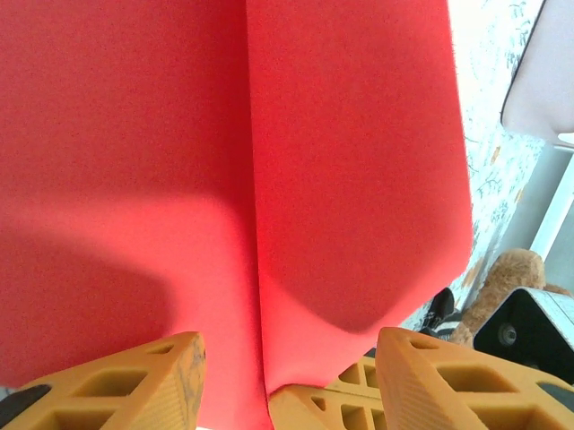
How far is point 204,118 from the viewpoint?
3.31 inches

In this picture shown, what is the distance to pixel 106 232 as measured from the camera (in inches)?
3.03

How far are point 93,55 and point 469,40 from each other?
7.42 inches

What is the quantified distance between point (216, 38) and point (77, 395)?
0.078 m

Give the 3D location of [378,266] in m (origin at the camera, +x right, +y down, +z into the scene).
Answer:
(0.025, 0.014, 0.094)

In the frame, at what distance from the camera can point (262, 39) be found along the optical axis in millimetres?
81

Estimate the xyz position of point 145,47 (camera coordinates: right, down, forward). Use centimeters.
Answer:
(-2.7, -3.3, 6.9)

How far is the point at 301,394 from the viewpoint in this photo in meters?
0.132

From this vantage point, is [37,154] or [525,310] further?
[525,310]

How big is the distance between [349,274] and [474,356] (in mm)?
35

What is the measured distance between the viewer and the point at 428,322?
0.343 meters

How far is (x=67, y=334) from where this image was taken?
79 mm

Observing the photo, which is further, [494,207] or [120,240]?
[494,207]

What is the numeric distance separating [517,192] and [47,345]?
56.8cm

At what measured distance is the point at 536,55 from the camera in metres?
0.258

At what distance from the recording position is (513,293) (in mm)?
144

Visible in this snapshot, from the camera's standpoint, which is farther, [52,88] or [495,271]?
[495,271]
